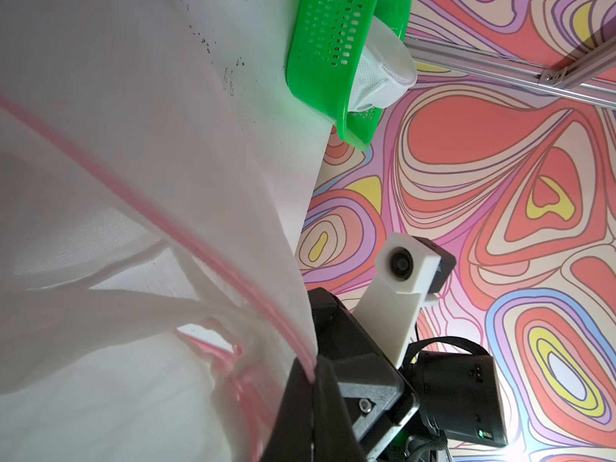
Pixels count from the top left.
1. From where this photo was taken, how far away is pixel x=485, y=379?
Looks like 206 millimetres.
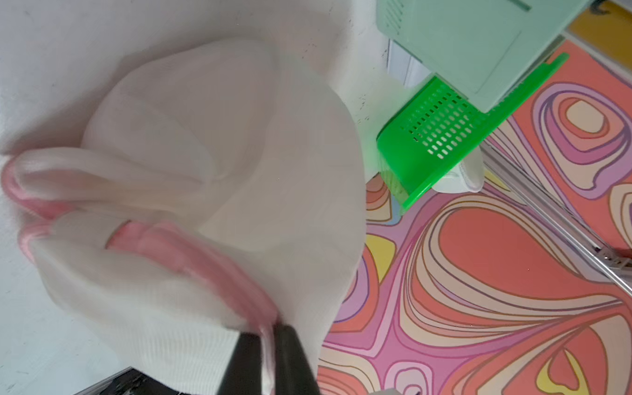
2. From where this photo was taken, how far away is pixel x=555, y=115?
Looks like 582 millimetres.
